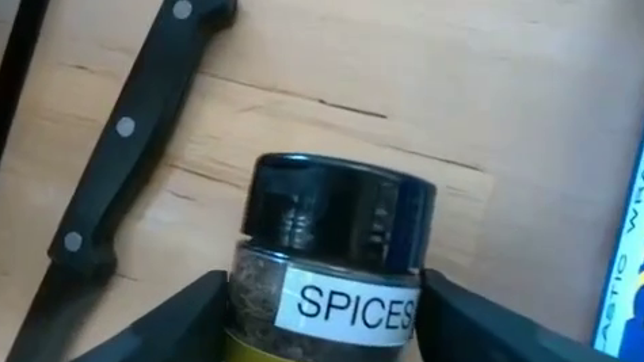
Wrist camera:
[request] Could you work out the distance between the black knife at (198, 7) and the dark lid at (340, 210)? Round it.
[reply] 4 in
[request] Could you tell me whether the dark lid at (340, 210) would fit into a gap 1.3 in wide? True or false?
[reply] true
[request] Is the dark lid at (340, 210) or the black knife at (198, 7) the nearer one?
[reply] the dark lid
